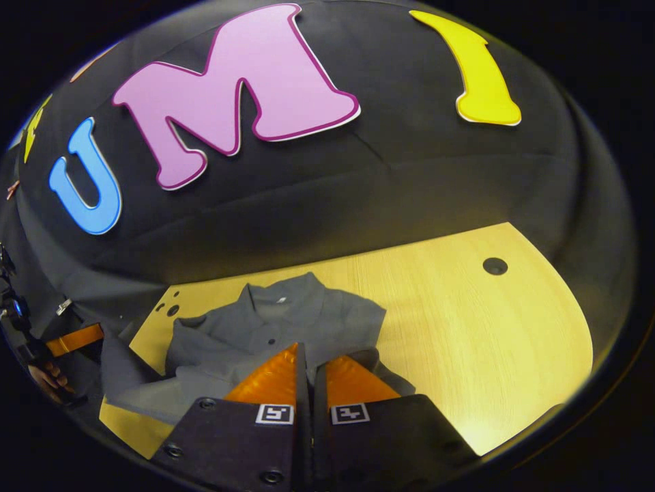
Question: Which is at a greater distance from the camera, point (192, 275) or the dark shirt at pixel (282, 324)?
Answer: Point (192, 275).

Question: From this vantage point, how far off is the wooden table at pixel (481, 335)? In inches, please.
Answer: ~9 in.

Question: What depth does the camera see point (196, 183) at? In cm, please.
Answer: ~31 cm.

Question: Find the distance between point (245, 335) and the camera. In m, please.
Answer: ~0.37 m.

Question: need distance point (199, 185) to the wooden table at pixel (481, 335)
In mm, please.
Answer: ~524 mm.

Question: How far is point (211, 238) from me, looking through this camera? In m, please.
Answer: ~0.42 m.

